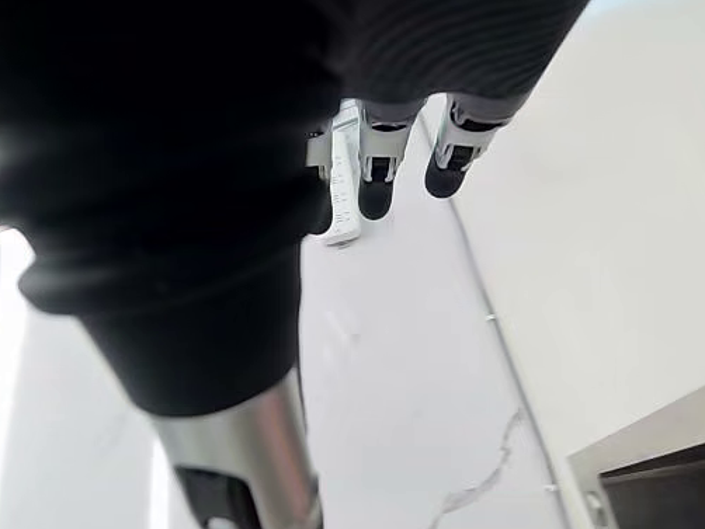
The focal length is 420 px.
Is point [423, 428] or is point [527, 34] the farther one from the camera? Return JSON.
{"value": "point [423, 428]"}
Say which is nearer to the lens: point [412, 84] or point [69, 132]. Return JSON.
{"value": "point [69, 132]"}
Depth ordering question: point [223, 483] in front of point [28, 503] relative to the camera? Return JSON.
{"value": true}
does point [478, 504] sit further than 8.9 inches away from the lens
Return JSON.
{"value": true}
